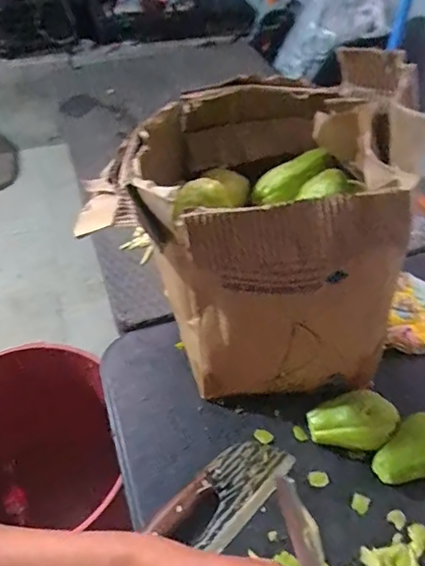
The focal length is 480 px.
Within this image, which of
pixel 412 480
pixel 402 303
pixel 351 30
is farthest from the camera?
pixel 351 30

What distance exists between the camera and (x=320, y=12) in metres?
1.604

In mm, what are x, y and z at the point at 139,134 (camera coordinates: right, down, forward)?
(-101, -205, 667)

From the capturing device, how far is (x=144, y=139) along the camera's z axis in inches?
26.10

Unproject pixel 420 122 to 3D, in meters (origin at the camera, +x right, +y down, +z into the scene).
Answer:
(0.225, -0.174, 0.527)

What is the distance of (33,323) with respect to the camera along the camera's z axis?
5.649ft

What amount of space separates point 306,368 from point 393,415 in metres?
0.135

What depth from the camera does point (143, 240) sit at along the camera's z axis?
41.32 inches

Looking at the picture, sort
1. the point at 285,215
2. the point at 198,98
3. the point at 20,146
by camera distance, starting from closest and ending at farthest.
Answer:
the point at 285,215 → the point at 198,98 → the point at 20,146

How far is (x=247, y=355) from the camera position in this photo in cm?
74.3

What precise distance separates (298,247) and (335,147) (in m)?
0.272

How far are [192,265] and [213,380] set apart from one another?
247 millimetres

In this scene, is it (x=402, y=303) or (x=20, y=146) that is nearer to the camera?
(x=402, y=303)

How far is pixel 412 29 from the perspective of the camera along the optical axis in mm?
1702

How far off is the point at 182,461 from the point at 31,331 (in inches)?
47.53

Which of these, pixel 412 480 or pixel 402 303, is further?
pixel 402 303

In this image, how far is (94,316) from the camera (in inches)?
71.38

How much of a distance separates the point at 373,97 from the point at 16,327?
143.9cm

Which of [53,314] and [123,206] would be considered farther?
[53,314]

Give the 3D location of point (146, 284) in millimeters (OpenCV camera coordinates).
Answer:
(-135, 2, 991)

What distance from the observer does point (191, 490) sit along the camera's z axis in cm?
65.5

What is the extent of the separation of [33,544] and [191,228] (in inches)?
13.20

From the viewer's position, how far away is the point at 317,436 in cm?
69.3
